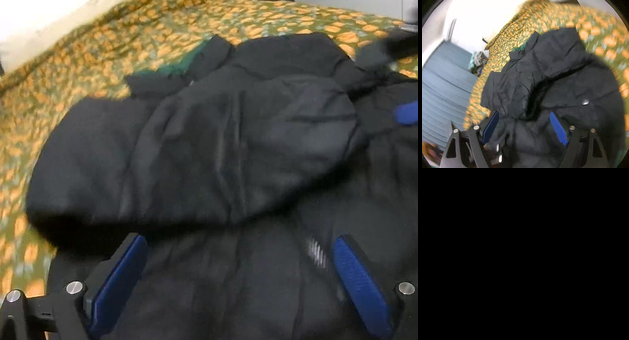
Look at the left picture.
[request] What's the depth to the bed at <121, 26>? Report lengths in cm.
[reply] approximately 115.2 cm
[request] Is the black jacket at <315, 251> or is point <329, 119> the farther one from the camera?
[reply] point <329, 119>
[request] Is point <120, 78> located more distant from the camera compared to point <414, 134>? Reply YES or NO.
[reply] YES
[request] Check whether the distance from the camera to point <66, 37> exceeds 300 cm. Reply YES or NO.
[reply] NO
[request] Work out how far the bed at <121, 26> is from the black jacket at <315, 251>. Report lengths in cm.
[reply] approximately 144.7 cm
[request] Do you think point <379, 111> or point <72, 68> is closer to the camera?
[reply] point <379, 111>
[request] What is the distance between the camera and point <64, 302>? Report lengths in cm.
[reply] approximately 6.3 cm
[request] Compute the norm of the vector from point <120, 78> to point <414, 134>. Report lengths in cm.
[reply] approximately 72.5 cm
